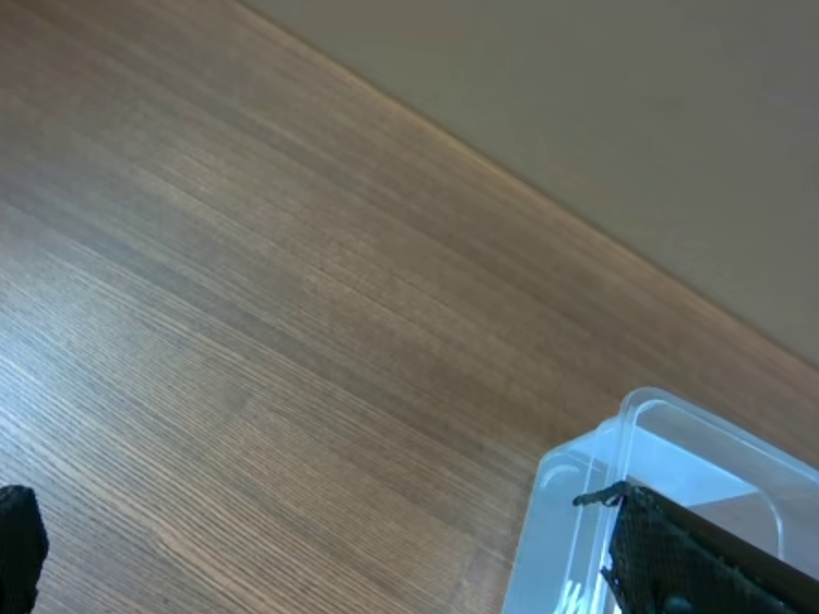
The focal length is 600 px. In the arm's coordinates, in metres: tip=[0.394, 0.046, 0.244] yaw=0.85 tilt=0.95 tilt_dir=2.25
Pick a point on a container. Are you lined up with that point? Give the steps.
Container: at (664, 447)
Where the gripper would land, going straight down: (212, 580)
Error right in the image ≈ 0.247 m
Error up in the image ≈ 0.072 m
Image right, in the arm's axes = (cos(yaw), sin(yaw)) = (cos(0.85), sin(0.85)) = (0.660, 0.751)
Image up, in the arm's axes = (-sin(yaw), cos(yaw)) = (-0.751, 0.660)
Move = error right * image right + error up * image up = 0.247 * (0.660, 0.751) + 0.072 * (-0.751, 0.660) = (0.109, 0.233) m
Goal = tip + move = (0.394, 0.046) + (0.109, 0.233) = (0.503, 0.279) m
Distance to move = sqrt(0.109^2 + 0.233^2) = 0.257 m
Lined up (within 0.02 m)? 0.257 >= 0.02, so no
